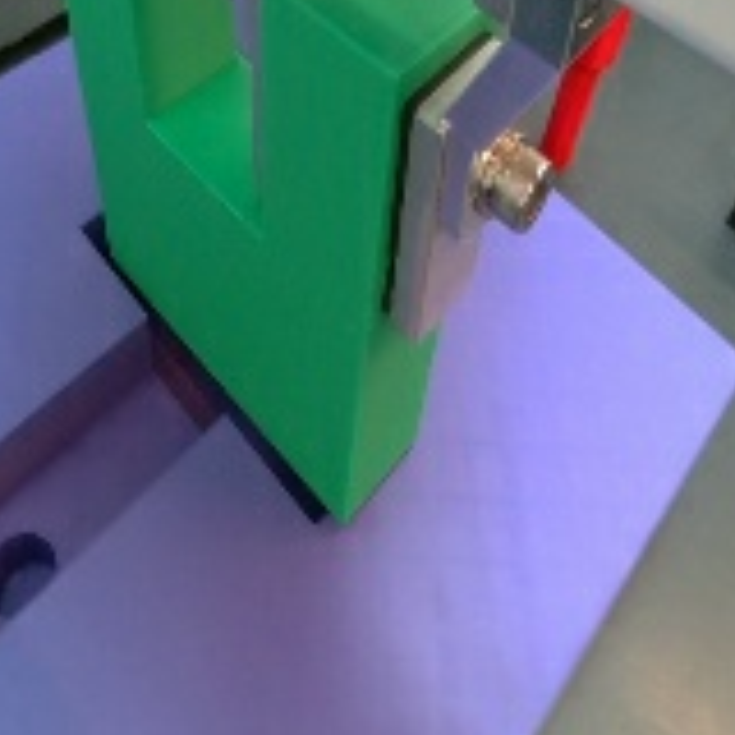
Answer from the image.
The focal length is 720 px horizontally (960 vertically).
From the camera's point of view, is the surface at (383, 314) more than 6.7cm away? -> Yes.
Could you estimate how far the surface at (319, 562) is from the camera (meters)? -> 0.181m.
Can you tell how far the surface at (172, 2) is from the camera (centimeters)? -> 15.8cm.
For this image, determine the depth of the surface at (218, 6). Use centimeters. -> 17.0cm.
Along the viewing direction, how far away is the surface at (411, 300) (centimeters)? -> 13.5cm.
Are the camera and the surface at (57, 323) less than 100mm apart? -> No.
